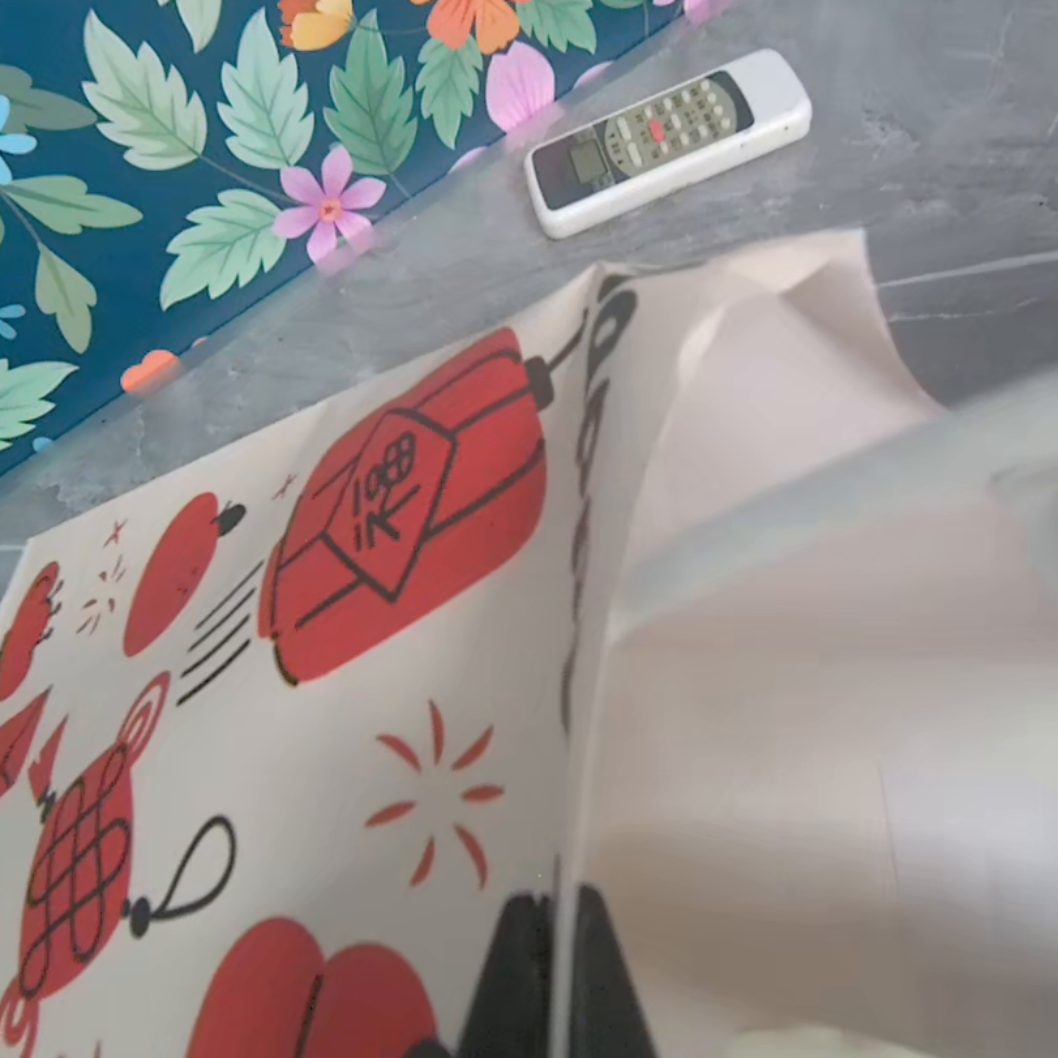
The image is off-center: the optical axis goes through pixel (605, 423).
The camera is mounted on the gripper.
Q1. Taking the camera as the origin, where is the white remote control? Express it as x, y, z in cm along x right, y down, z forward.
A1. (8.0, -14.2, 40.2)

